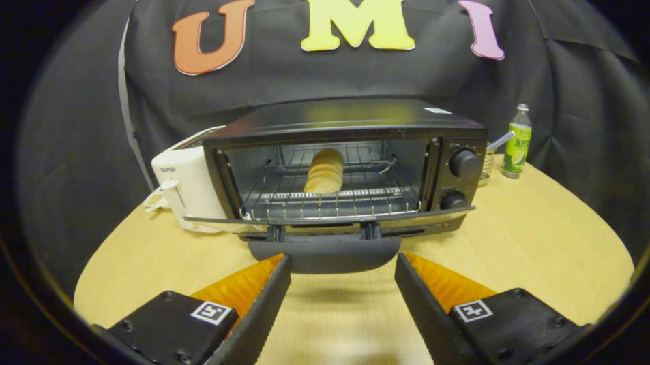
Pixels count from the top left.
Of the green bottle at [518, 143] and the point at [245, 107], the camera is closer to the green bottle at [518, 143].
Of the point at [176, 85] and the point at [294, 159], the camera is closer to the point at [294, 159].
Of the point at [168, 200] and the point at [482, 278], the camera is closer to the point at [482, 278].
Of the point at [480, 152] and the white appliance at [184, 186], the camera is closer to the point at [480, 152].
The distance from the white appliance at [184, 186] to the green bottle at [518, 143] is 59.9 centimetres.
The point at [439, 154] lies at a distance from the point at [482, 278] of about 16.8 centimetres.
The camera's distance to the point at [439, 154] comes out to 19.1 centimetres.
Going straight from the point at [480, 152] to the point at [294, 159] covers 30.4 centimetres.
